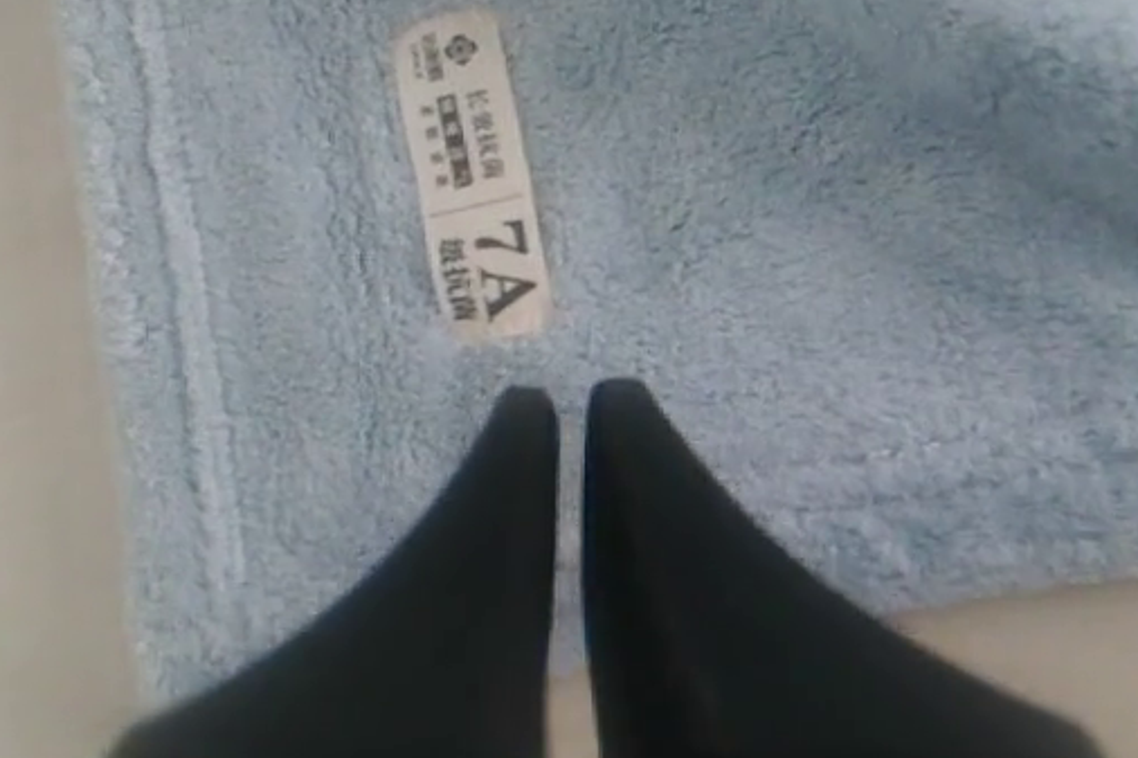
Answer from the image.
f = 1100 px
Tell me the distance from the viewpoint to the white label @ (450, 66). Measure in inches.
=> 7.8 in
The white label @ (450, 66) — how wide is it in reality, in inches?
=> 0.8 in
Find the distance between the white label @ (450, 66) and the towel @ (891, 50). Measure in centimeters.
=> 7.6 cm
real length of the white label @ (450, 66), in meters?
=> 0.059 m
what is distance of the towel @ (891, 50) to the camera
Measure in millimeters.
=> 182 mm
